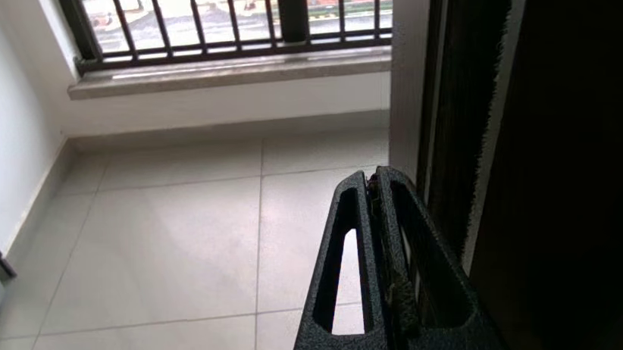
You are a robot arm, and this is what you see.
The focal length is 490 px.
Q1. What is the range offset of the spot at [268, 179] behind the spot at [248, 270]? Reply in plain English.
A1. by 0.8 ft

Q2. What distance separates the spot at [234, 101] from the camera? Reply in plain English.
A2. Around 5.8 ft.

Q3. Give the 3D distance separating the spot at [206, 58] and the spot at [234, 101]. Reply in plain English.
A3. Best guess: 0.6 ft.

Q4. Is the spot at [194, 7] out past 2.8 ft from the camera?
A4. yes

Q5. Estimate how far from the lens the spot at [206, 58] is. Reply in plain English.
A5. It's roughly 5.8 ft from the lens.

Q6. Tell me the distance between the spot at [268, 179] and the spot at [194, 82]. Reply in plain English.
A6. Just about 1.4 ft.

